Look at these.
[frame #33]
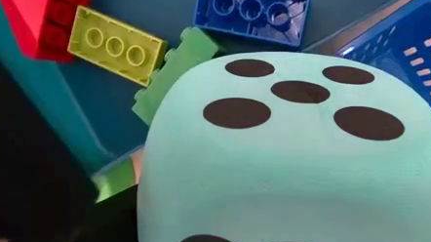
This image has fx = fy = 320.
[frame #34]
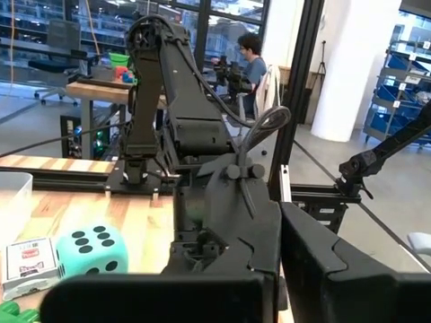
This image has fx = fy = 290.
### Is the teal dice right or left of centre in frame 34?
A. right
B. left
B

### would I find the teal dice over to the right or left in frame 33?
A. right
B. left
A

